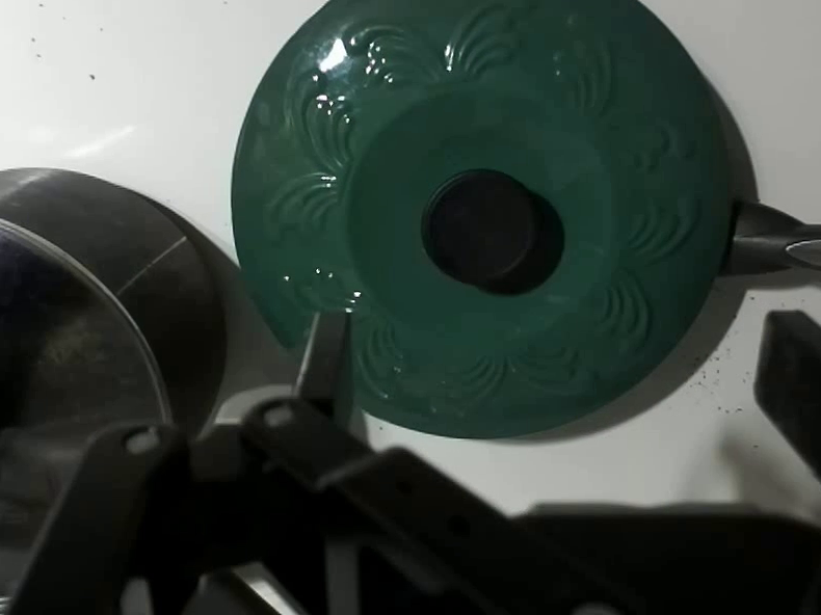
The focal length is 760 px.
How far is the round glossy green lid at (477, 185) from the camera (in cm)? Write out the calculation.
Physical size ≈ 23.5 cm
Edges: (294, 35), (672, 346)
Apparent size = √((672 - 294)² + (346 - 35)²) = 489 px
Distance = focal length × physical size / apparent size = 760 × 23.5 / 489 = 36.5 cm
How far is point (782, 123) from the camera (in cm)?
39.3
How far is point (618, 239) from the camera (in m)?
0.35
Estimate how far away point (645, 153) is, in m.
0.34
